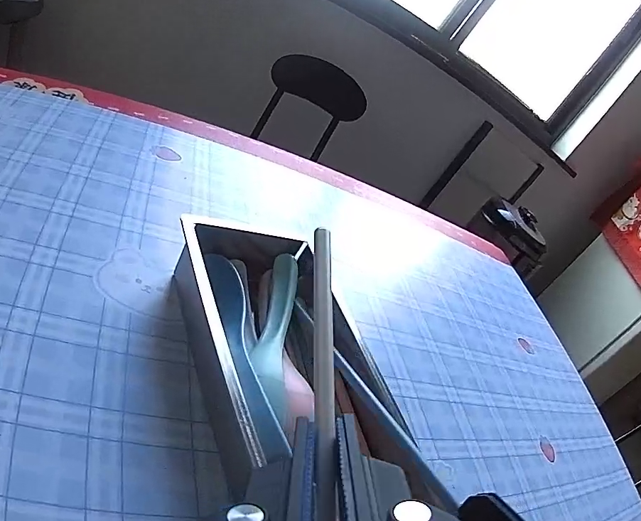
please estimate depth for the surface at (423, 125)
133.9 cm

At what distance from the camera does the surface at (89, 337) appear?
20.2 cm

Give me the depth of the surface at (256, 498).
8.2 cm

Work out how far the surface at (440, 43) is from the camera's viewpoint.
125.7 cm

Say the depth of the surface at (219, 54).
104.0 cm

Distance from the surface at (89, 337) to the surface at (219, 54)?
103.1 cm

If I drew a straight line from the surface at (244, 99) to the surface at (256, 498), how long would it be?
118.5 cm

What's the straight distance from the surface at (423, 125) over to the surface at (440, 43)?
29.1 cm

